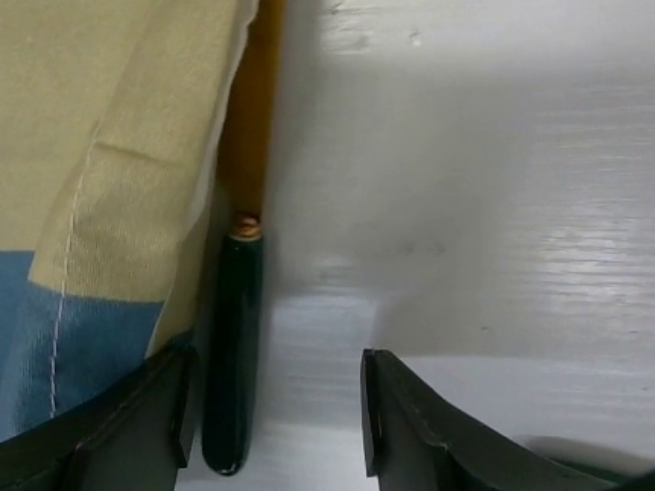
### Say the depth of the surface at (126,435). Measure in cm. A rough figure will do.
I'd estimate 10 centimeters.

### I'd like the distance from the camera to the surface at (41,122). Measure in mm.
I'd say 145 millimeters.

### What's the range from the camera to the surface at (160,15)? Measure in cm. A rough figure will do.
It's 12 centimeters away.

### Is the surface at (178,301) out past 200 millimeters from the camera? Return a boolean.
false

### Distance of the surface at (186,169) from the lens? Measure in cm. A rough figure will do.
It's 12 centimeters away.

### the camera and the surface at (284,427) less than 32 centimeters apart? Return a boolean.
true

